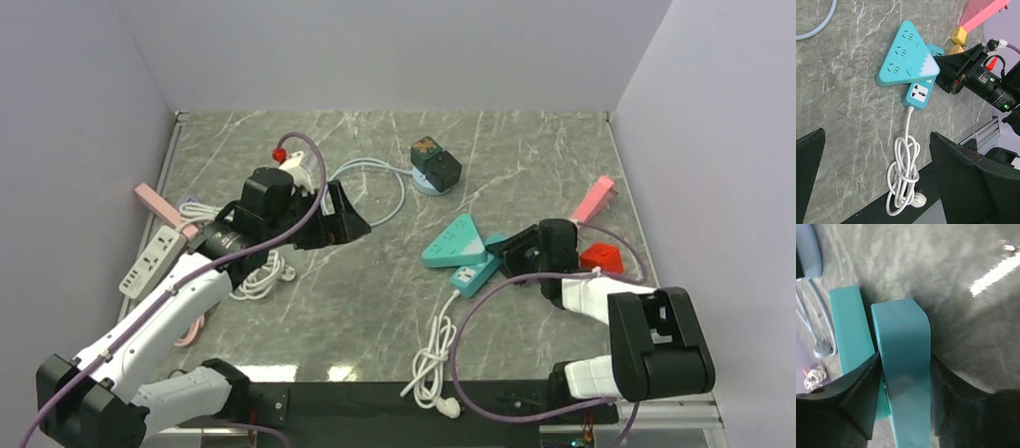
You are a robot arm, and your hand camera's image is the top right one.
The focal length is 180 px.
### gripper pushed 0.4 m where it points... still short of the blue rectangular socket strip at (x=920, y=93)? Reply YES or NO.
NO

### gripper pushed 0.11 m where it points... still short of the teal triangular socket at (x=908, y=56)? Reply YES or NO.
YES

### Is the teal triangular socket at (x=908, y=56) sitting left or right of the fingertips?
Right

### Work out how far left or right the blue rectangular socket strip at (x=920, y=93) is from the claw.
0.083 m right

